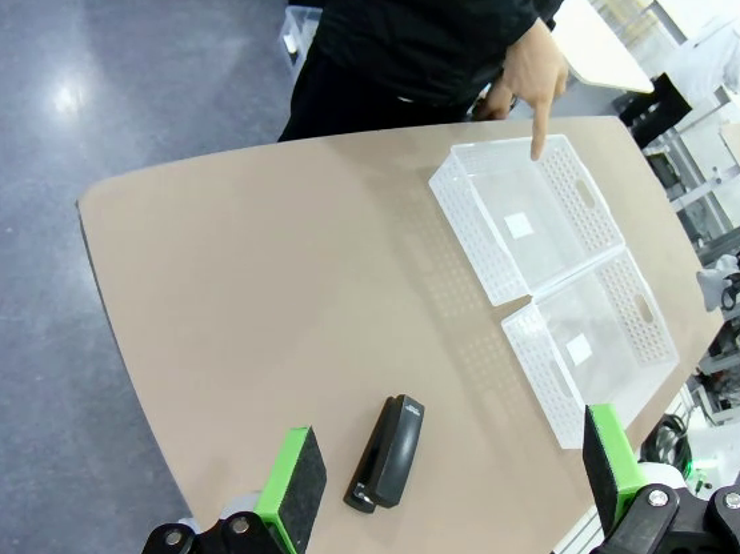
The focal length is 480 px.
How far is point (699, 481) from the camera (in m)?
0.899
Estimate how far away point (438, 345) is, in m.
0.558
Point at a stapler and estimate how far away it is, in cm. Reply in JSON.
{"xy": [387, 450], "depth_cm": 42.6}
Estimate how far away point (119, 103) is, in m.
1.365
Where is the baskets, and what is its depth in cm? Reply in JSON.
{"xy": [476, 224], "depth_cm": 59.5}
